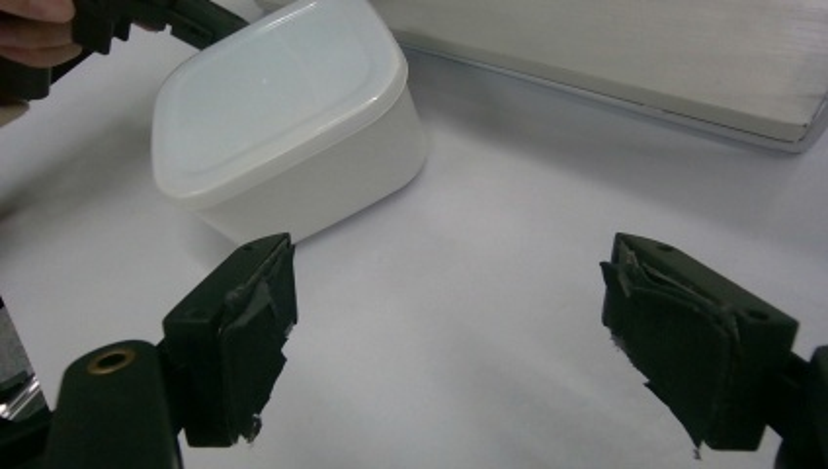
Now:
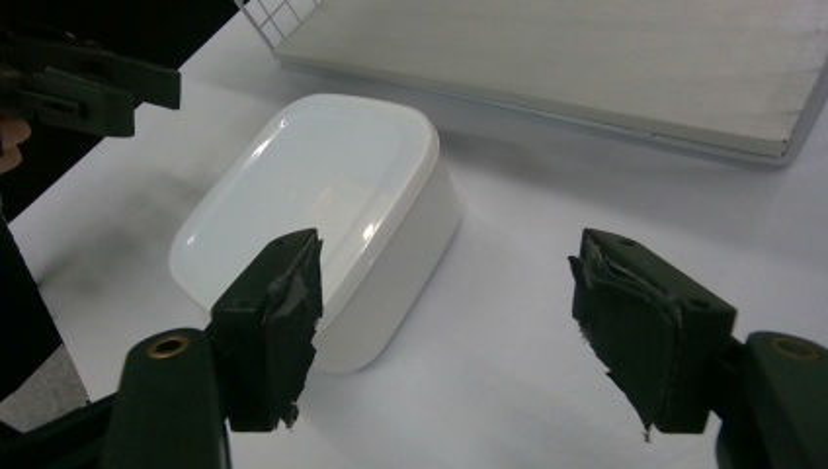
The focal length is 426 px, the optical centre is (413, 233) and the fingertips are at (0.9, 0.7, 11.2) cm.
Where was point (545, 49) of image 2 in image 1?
[551, 14]
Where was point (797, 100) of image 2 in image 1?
[820, 84]
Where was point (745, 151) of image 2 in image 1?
[760, 134]
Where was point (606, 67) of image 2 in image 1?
[617, 38]
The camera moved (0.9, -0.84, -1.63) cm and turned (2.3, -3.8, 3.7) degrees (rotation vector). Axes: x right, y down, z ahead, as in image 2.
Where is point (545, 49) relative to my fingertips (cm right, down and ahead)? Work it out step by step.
Match in image 1: (551, 14)
Lens distortion: small
With the camera's turn undone = (551, 14) rotated by (-2.3, 3.8, -3.7) degrees = (566, 21)
Disparity in y = 21 - 49 = -28 px
Pixels from centre = 21 - 233 = -212 px
Depth = (focal length * move down - pixels from centre * move ahead) / disparity = (426 * (-0.84) - (-212) * (-1.63)) / (-28) = (-357.84 - 345.56) / (-28) = -703.4 / (-28) = 25.1 cm
Right of the camera = (x - centre x) * depth / focal length = (545 - 413) * 25.1 / 426 = 7.8 cm
Down from the camera = (y - centre y) * depth / focal length = (49 - 233) * 25.1 / 426 = -10.8 cm
From the fingertips = (right, down, depth) - fingertips = (7.8, -10.8, 25.1) - (0.9, 0.7, 11.2) = (6.9, -11.5, 13.9) cm
Is that point where the fingertips would close? no
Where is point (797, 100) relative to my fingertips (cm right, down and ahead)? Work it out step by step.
Match in image 1: (820, 84)
Lens distortion: small
With the camera's turn undone = (820, 84) rotated by (-2.3, 3.8, -3.7) degrees = (860, 65)
Disparity in x = 860 - 797 = 63 px
Pixels from centre = 860 - 413 = 447 px
Depth = (focal length * move right - pixels from centre * move ahead) / disparity = (426 * 0.9 - 447 * (-1.63)) / 63 = (383.4 - (-728.61)) / 63 = 1112.01 / 63 = 17.7 cm
Right of the camera ~ 16.1 cm
Down from the camera ~ -5.6 cm
From the fingertips = (right, down, depth) - fingertips = (16.1, -5.6, 17.7) - (0.9, 0.7, 11.2) = (15.2, -6.3, 6.5) cm
Is that point where the fingertips would close? no
